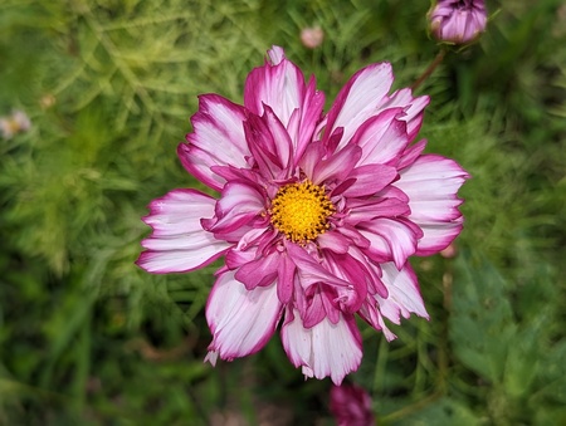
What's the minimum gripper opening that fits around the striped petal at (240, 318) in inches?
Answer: ~0.7in
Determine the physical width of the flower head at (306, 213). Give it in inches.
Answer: ~2.9in
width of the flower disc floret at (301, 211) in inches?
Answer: ~0.6in
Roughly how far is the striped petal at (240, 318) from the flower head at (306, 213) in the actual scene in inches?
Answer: ~1.1in
